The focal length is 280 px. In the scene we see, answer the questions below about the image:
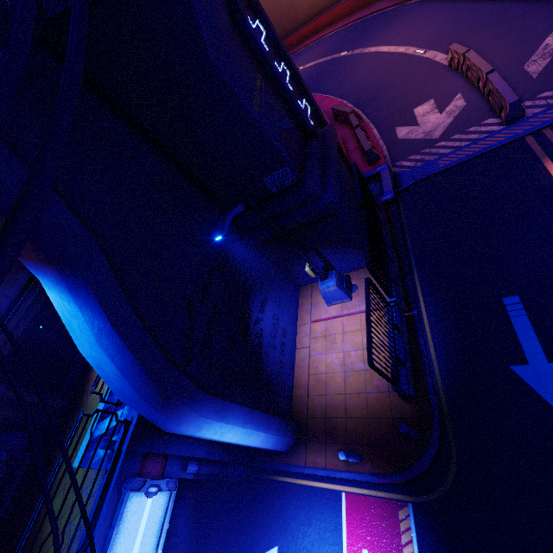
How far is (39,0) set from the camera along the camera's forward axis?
367 centimetres

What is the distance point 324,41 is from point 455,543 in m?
39.3

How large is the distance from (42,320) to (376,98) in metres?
21.5

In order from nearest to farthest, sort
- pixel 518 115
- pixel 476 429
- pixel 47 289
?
pixel 47 289 → pixel 476 429 → pixel 518 115

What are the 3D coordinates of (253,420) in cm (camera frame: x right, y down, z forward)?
(-65, 405, 779)

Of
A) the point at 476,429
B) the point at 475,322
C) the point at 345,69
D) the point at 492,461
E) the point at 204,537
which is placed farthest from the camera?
the point at 345,69

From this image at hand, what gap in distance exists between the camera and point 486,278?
8.35 m

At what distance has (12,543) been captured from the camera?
831cm

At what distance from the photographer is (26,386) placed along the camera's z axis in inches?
406

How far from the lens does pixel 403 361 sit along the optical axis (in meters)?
7.87

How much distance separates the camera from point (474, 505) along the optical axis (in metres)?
6.16

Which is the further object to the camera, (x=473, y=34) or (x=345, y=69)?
(x=345, y=69)

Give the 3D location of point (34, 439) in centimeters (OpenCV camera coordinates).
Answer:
(-174, 117, 199)

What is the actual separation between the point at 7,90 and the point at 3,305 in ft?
34.6

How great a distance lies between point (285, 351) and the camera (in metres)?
10.5

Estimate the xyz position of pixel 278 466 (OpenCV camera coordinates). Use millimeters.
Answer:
(71, 6211, 9055)

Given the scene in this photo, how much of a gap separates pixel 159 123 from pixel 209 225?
307cm

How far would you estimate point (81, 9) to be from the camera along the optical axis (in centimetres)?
347

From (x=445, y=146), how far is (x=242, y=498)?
15946mm

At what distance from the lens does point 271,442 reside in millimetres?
8367

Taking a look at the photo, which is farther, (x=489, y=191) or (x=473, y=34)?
(x=473, y=34)

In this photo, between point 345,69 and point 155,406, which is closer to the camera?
point 155,406

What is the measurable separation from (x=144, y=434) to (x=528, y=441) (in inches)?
358
